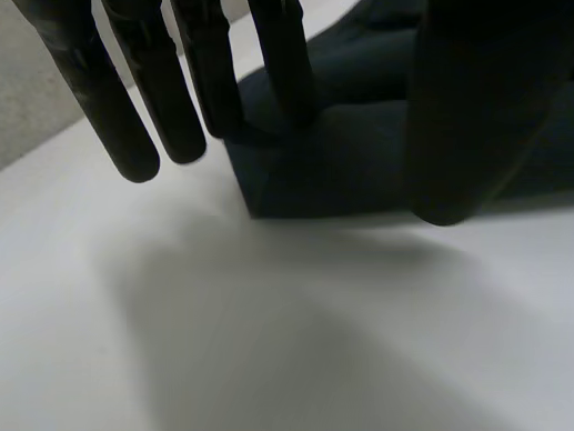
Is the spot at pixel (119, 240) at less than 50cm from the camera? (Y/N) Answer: Y
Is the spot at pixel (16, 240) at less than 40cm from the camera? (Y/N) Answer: Y
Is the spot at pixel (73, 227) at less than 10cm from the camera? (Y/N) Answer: N
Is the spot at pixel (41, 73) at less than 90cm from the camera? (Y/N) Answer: Y
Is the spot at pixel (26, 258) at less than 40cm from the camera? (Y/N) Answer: Y
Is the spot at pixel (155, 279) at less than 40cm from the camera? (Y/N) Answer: Y
